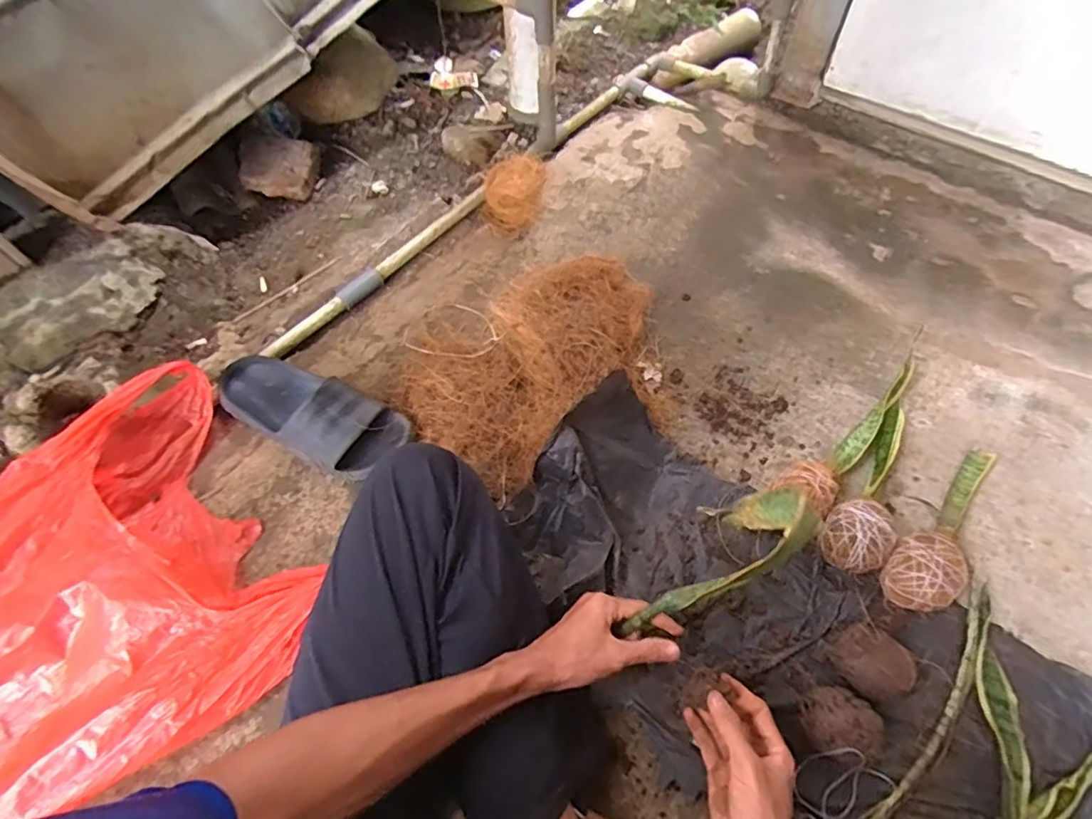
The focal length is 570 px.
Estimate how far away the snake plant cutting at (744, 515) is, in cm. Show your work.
Edge pixels: (614, 627), (821, 523)
True span ≈ 22.2 cm
Span in the image = √((821 - 614)² + (627 - 523)²) = 232 px
Depth = focal length × true span / span in the image = 570 × 22.2 / 232 = 54.5 cm
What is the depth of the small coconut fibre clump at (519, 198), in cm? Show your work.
Edge pixels: (514, 153), (514, 234)
True span ≈ 12.8 cm
Span in the image = 234 - 153 = 81 px
Depth = focal length × true span / span in the image = 570 × 12.8 / 81 = 90.1 cm
